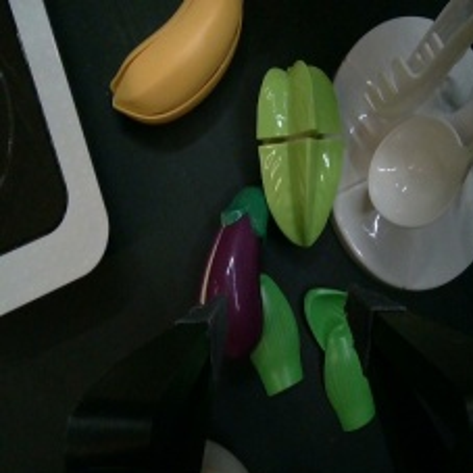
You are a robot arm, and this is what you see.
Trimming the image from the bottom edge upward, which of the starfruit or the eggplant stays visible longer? The starfruit.
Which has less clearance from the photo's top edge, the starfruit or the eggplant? The starfruit.
